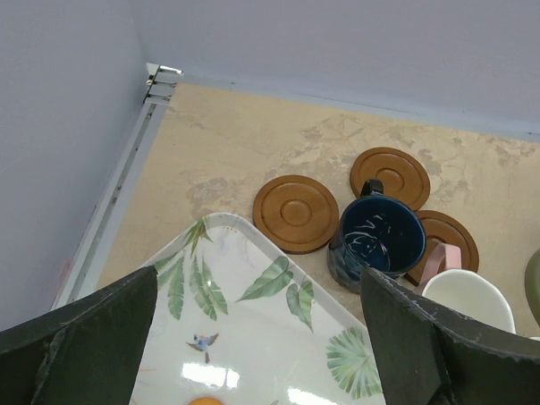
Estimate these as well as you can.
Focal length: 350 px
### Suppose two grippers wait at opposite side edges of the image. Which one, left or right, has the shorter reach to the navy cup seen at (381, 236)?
right

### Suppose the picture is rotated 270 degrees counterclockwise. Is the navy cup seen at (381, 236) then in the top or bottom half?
bottom

